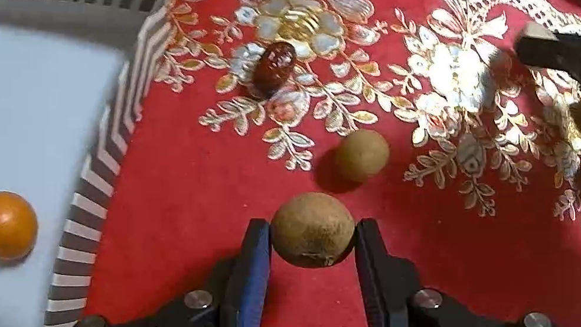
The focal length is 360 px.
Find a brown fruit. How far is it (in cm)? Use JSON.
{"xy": [310, 232], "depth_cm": 11.0}
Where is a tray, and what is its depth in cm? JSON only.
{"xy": [12, 82], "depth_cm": 16.2}
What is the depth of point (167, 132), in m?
0.171
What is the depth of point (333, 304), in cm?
15.3
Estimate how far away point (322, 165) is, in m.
0.178
